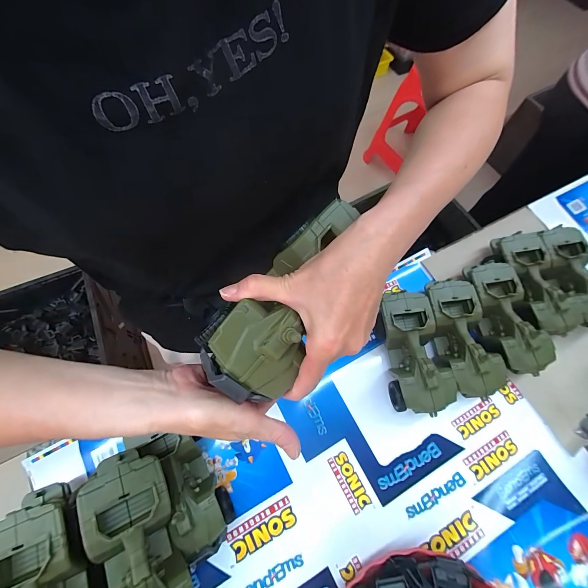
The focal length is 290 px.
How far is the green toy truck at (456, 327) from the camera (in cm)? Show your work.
Edge pixels: (437, 281), (483, 397)
Real span ≈ 20.0 cm
Span in pixels = √((483 - 437)² + (397 - 281)²) = 125 px
Distance = focal length · real span / span in pixels = 290 · 20.0 / 125 = 46.4 cm
